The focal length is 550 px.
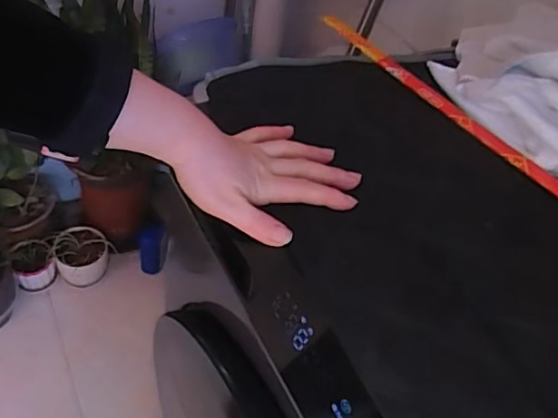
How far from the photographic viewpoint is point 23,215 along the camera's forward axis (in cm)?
126.8

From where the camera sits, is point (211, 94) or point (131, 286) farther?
point (131, 286)

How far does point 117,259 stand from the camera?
1.379m

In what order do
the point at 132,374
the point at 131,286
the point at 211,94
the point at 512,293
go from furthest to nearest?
the point at 131,286 > the point at 132,374 > the point at 211,94 > the point at 512,293

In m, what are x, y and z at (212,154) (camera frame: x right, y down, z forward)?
(-0.050, -0.040, 0.397)

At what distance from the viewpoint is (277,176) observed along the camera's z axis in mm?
440

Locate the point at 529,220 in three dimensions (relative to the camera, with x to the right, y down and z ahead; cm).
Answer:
(19.0, 0.9, 46.6)

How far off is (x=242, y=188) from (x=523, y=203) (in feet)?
0.753

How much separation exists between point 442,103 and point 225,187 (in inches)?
10.20

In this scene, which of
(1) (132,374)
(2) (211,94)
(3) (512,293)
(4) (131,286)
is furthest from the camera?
(4) (131,286)

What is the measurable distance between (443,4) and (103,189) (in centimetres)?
85.0

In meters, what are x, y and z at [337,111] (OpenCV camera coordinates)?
(0.053, -0.096, 0.553)

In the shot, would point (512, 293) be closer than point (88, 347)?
Yes

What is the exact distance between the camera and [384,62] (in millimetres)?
593

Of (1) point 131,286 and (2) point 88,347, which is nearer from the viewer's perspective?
(2) point 88,347

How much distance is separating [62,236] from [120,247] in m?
0.159

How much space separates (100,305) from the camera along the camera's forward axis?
4.312ft

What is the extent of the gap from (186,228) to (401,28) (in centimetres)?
69.4

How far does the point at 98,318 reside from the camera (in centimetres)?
129.0

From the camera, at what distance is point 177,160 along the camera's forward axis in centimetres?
39.2

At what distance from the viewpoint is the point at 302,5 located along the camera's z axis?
114.3 cm

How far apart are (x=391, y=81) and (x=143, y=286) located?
970mm

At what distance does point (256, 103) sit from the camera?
0.550 meters
